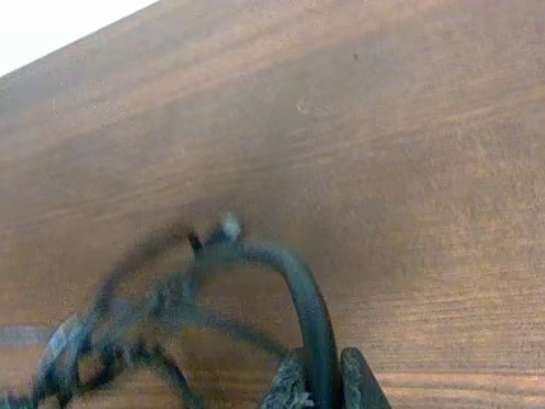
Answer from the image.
Give me the range from the camera to the spot at pixel <501, 325>.
Answer:
about 0.237 meters
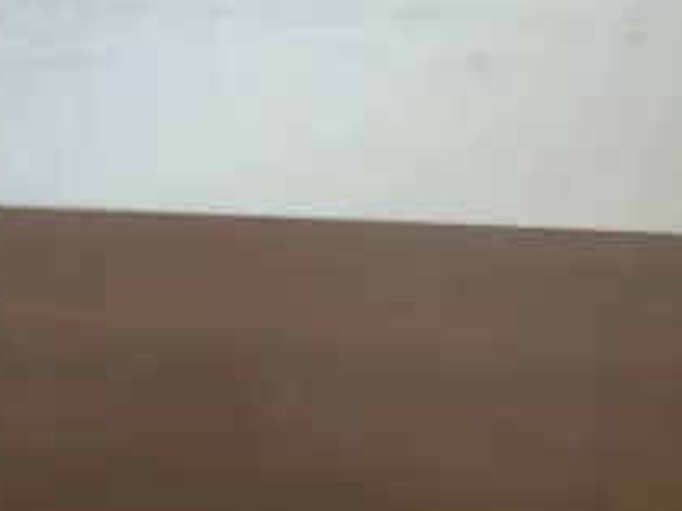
Give me the range from the camera to the spot at pixel <53, 188>.
Answer:
about 0.700 meters
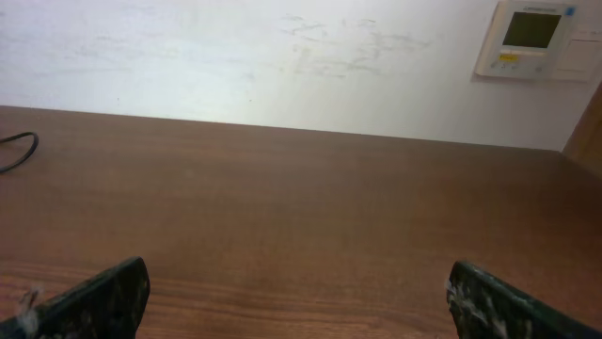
Give me the range from the camera to the wall thermostat seen at <534, 38>.
Answer:
about 0.528 meters
